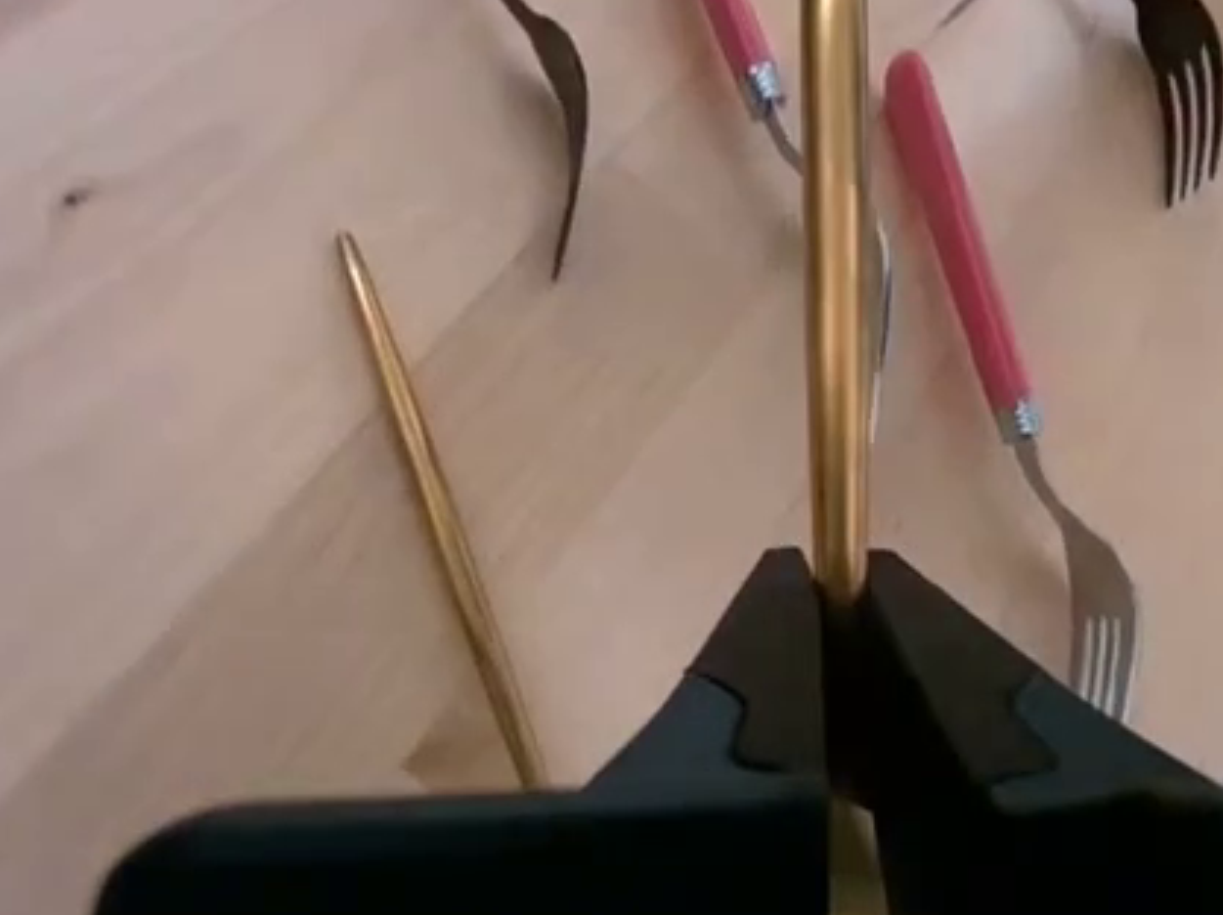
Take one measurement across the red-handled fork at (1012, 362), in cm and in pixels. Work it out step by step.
Real size ≈ 17.5 cm
Opposite edges: (910, 54), (1128, 708)
Size in pixels = √((1128 - 910)² + (708 - 54)²) = 689 px
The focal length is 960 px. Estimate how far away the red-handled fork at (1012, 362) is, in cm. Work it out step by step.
Distance from the camera = focal length · real size / size in pixels = 960 · 17.5 / 689 = 24.4 cm
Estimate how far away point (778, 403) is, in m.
0.222
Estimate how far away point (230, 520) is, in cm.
17.0
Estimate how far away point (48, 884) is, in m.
0.148
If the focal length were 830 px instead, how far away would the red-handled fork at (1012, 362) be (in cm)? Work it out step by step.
Distance from the camera = focal length · real size / size in pixels = 830 · 17.5 / 689 = 21.1 cm
